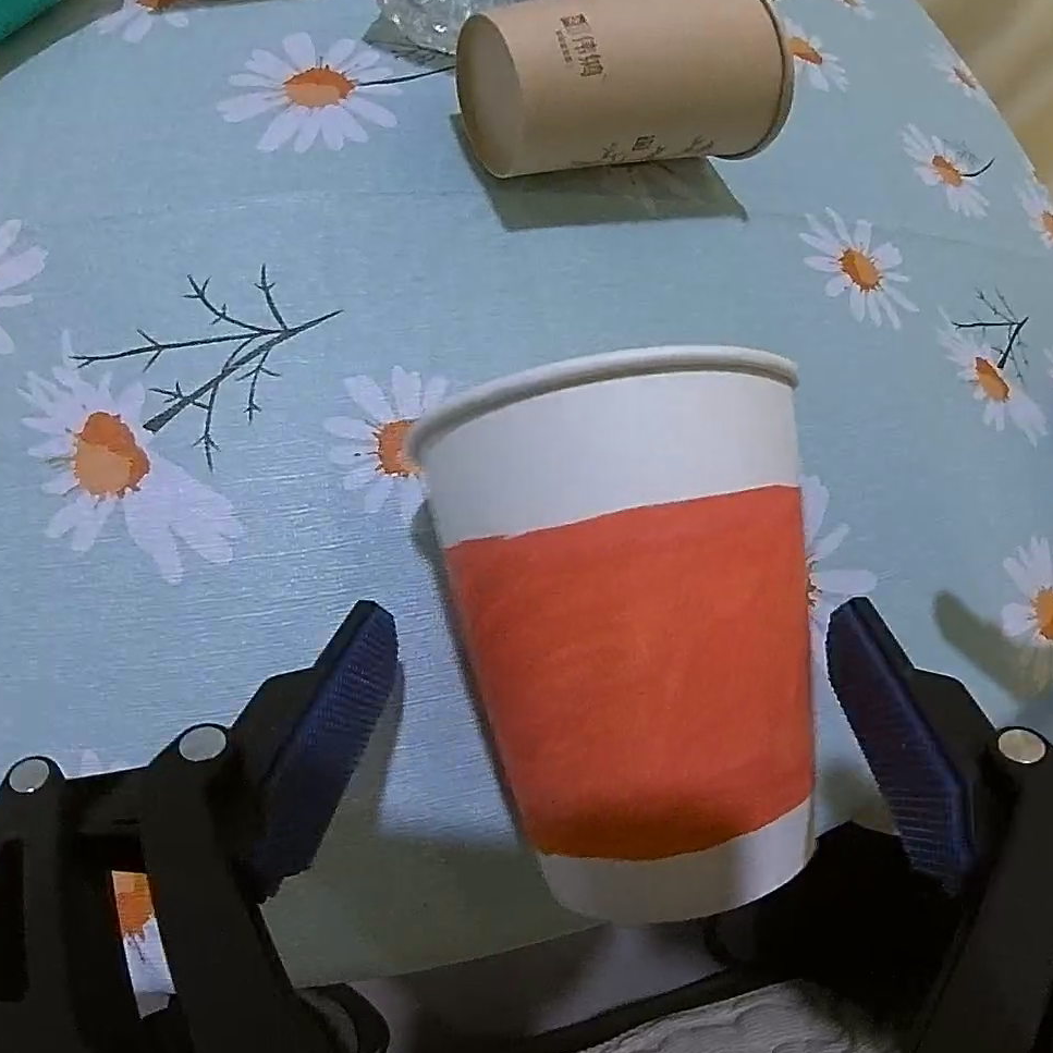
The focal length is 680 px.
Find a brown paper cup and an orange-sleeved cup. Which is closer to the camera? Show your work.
Brown paper cup: pixel (670, 68), depth ~ 16.8 cm
Orange-sleeved cup: pixel (615, 505), depth ~ 9.6 cm
Comparison: 9.6 < 16.8
Answer: orange-sleeved cup
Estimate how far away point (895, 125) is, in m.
0.309
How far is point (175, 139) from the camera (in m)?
0.158
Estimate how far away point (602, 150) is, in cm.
18.1
